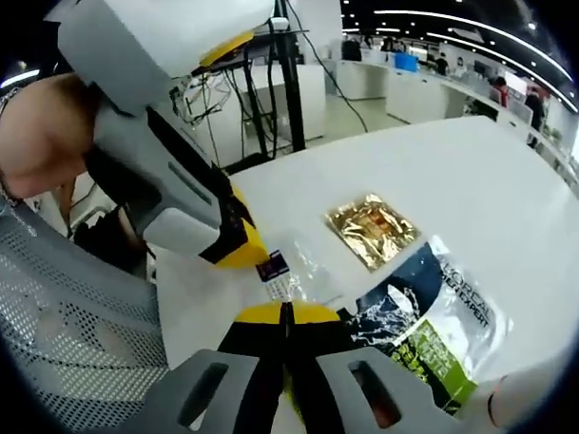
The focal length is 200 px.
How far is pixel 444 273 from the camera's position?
0.114 m

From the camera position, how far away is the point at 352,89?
2714mm

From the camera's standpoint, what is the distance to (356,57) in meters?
2.406

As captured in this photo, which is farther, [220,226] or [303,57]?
[303,57]

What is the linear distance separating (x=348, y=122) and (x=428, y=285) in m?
2.435

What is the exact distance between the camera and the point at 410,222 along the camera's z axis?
15.5cm

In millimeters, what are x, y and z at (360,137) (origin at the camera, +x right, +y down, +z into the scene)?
(110, -123, 279)

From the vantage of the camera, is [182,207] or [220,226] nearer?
[182,207]

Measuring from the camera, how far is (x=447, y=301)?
0.098 m

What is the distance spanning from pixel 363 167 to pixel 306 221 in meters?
0.107

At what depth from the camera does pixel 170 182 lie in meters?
0.065

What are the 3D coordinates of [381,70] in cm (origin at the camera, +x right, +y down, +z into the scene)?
(154.7, -243.4, 242.4)

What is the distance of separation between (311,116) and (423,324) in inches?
77.73

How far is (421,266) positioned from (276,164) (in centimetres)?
19.5

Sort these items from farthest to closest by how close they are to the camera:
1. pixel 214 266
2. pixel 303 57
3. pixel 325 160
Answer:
pixel 303 57
pixel 325 160
pixel 214 266

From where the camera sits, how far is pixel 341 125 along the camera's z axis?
209.6 cm

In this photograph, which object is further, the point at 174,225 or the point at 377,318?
the point at 377,318

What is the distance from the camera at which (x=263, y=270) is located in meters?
0.143

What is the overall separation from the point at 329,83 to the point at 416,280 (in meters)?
3.990

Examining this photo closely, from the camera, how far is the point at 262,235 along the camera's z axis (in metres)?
0.167

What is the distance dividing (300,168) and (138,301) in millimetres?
216

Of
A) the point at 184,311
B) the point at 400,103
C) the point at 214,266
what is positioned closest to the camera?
the point at 184,311

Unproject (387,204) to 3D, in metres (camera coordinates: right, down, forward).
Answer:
(0.092, -0.011, 0.174)
